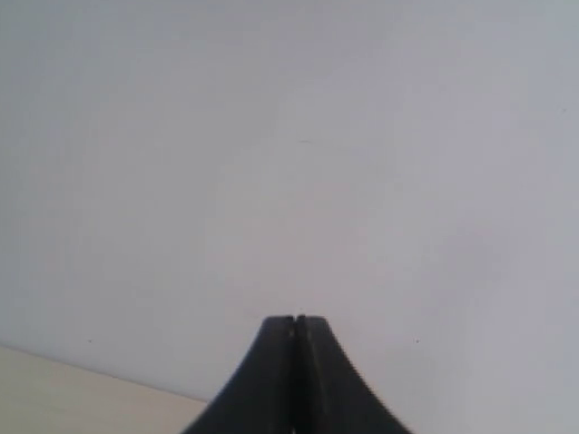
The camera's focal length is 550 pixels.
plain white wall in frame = yes
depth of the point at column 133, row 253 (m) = 0.650
